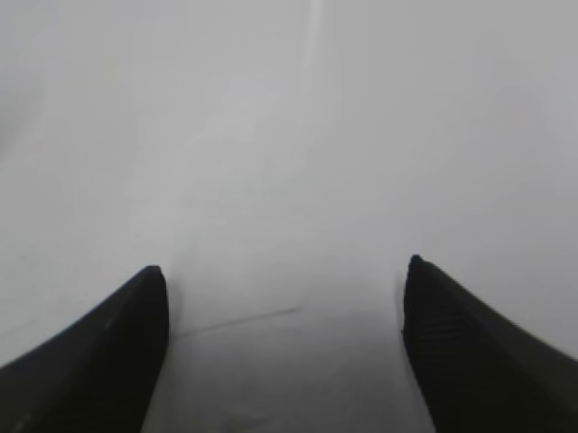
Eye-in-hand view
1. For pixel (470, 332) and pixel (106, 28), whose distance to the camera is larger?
Pixel (106, 28) is the more distant one.
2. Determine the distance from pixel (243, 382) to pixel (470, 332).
It's about 6.5 cm.
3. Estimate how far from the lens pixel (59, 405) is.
Roughly 6.6 cm.
